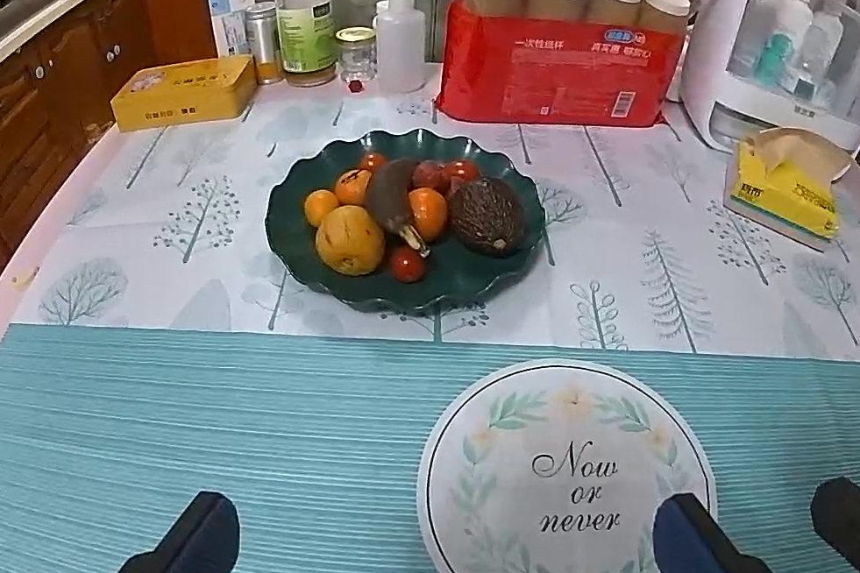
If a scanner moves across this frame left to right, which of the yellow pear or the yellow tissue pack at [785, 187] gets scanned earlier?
the yellow pear

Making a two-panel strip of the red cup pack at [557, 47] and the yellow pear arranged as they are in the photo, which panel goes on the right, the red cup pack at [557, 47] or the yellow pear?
the red cup pack

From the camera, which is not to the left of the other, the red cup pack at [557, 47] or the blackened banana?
the red cup pack

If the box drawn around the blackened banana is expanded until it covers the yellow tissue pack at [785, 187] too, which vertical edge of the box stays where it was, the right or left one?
left

